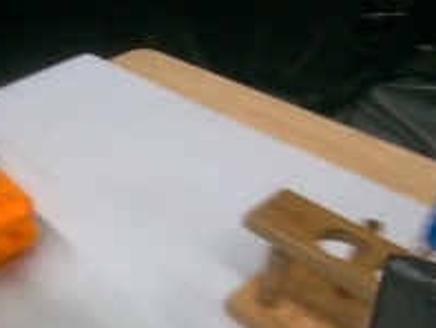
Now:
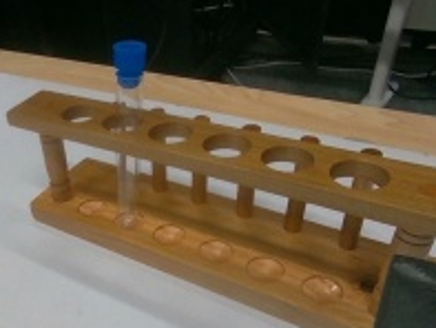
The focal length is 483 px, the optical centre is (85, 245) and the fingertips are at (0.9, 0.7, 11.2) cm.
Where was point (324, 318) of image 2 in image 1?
out of view
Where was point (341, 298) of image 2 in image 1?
out of view
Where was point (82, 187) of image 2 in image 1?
[292, 294]
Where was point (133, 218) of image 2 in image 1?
out of view
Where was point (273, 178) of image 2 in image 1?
out of view
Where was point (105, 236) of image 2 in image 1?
out of view
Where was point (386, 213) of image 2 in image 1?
out of view
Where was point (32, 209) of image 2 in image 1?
[227, 304]
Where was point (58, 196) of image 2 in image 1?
[264, 301]
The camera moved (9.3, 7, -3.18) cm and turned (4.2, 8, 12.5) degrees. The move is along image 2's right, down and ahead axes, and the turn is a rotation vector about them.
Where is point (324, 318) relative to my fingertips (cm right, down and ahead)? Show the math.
In image 1: out of view, so can't triangulate
Depth ~ 23.7 cm
Right of the camera = (x - centre x) * depth / focal length = (324 - 85) * 23.7 / 483 = 11.7 cm
Down from the camera = (y - centre y) * depth / focal length = (318 - 245) * 23.7 / 483 = 3.6 cm
Offset = (right, down, depth) - fingertips = (11.7, 3.6, 23.7) - (0.9, 0.7, 11.2) = (10.8, 2.9, 12.5) cm
Between the fingers? no
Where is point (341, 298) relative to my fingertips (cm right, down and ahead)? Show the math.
In image 1: out of view, so can't triangulate
Depth ~ 24.2 cm
Right of the camera ~ 13.0 cm
Down from the camera ~ 2.7 cm
Offset = (right, down, depth) - fingertips = (13.0, 2.7, 24.2) - (0.9, 0.7, 11.2) = (12.1, 2.0, 13.0) cm
Between the fingers? no
